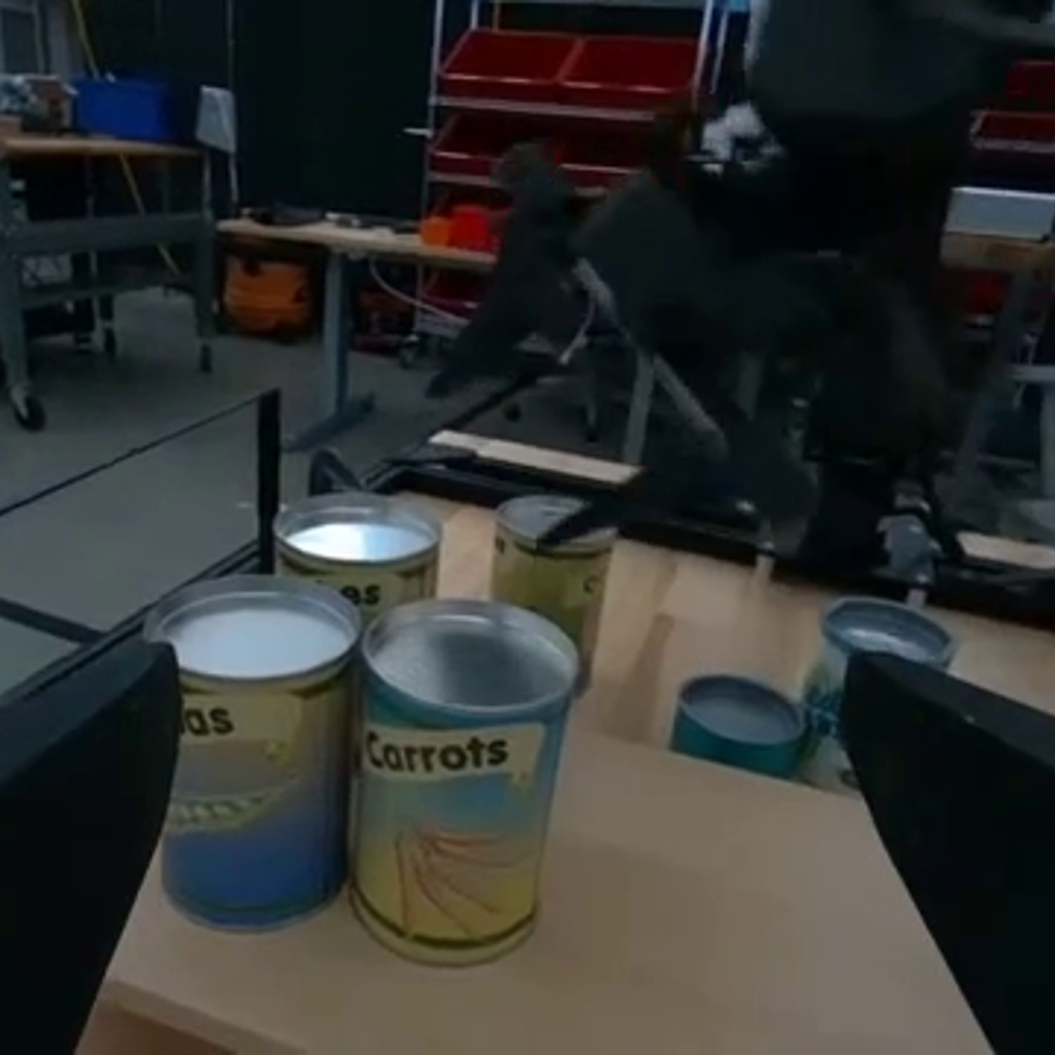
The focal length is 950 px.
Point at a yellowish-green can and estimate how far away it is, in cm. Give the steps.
Pixel: (549, 581)
Edges: (494, 577), (600, 595)
Size in pixels = √((600 - 494)² + (595 - 577)²) = 108 px
Physical size ≈ 6.0 cm
Depth = focal length · physical size / size in pixels = 950 · 6.0 / 108 = 52.8 cm
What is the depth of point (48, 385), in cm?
399.7
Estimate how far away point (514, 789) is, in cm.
29.0
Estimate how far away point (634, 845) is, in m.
0.369
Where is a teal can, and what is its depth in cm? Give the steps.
Pixel: (739, 728)
Edges: (679, 707), (801, 738)
Size in pixels = √((801 - 679)² + (738 - 707)²) = 126 px
Physical size ≈ 6.0 cm
Depth = focal length · physical size / size in pixels = 950 · 6.0 / 126 = 45.2 cm
